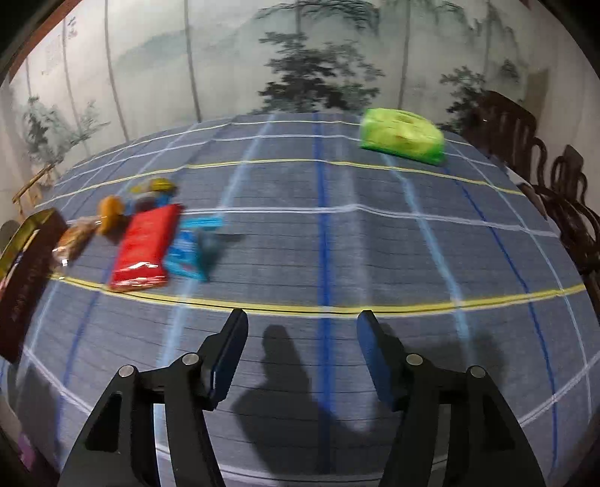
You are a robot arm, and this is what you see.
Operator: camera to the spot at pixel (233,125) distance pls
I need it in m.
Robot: Estimated at 0.437 meters.
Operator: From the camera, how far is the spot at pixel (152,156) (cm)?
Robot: Maybe 36.0 centimeters.
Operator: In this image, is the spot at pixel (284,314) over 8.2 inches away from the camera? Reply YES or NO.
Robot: NO
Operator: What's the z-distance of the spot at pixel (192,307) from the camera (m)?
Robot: Approximately 0.150 meters.
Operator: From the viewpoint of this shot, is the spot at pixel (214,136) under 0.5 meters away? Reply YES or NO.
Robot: YES
